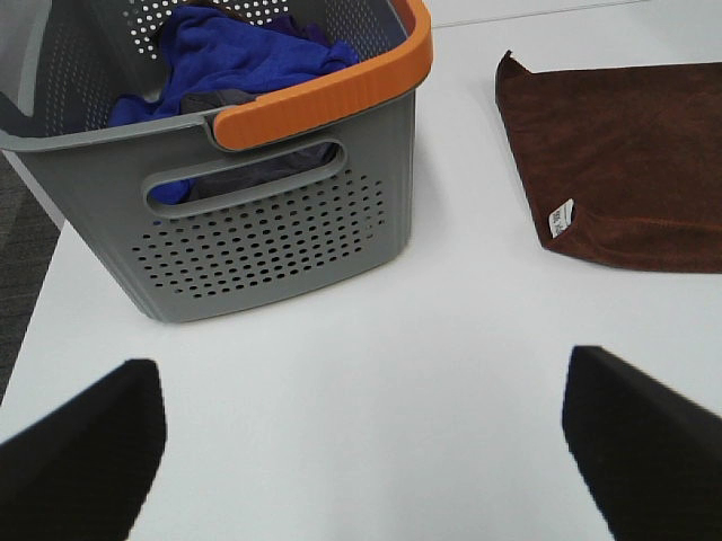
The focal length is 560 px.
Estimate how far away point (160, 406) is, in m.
0.119
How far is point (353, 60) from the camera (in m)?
0.532
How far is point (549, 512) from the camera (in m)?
0.330
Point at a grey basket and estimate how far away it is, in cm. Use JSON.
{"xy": [287, 237], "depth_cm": 38.3}
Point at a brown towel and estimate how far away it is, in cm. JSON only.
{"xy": [623, 141], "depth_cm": 53.1}
